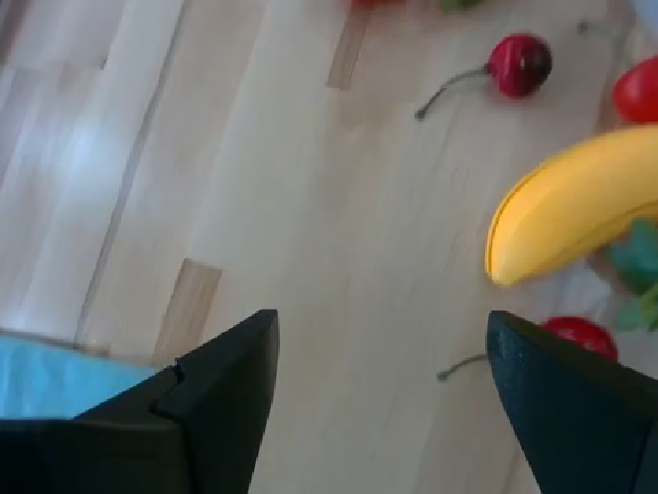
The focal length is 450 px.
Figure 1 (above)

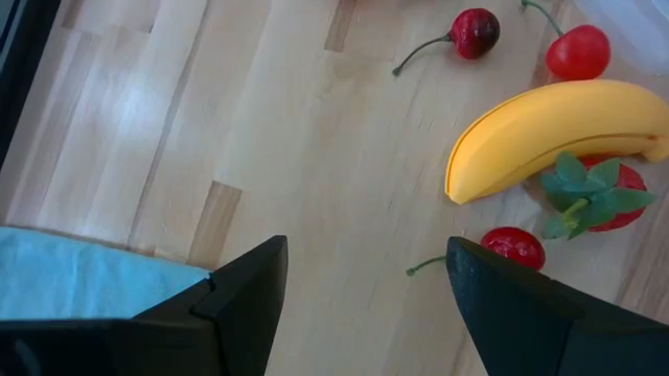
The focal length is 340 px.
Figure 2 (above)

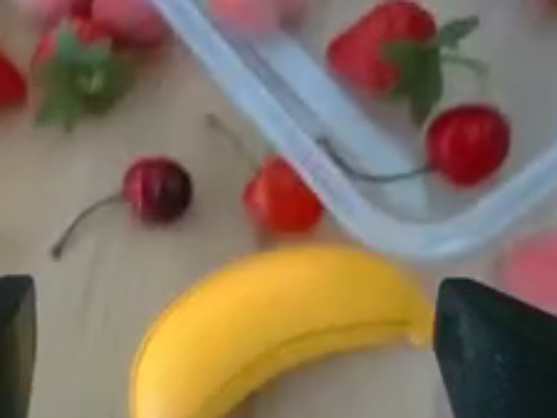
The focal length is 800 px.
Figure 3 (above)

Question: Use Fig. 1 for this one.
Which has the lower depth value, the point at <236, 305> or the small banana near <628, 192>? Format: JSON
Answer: {"result": "small banana near <628, 192>"}

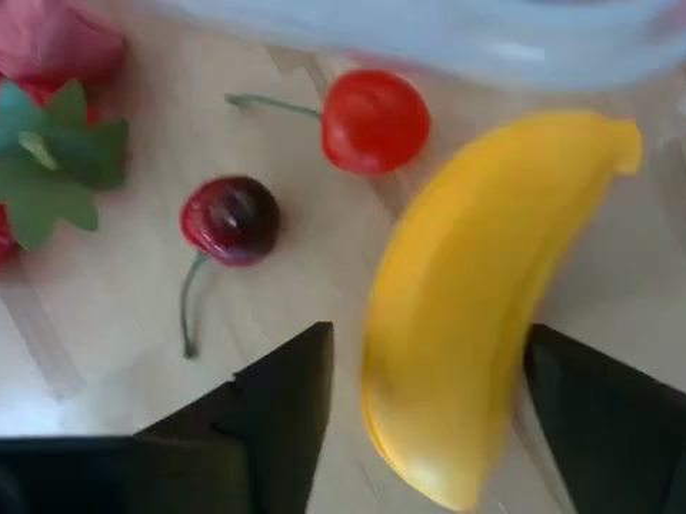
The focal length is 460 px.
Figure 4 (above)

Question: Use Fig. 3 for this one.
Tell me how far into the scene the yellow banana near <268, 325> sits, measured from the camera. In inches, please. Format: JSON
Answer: {"result_in": 9.2}

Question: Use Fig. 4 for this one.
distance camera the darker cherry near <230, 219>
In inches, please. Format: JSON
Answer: {"result_in": 4.4}

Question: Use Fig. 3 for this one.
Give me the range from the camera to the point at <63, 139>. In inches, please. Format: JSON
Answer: {"result_in": 11.1}

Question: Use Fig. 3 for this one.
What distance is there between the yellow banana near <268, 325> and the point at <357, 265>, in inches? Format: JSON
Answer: {"result_in": 1.3}

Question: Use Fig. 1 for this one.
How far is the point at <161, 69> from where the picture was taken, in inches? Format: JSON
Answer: {"result_in": 9.3}

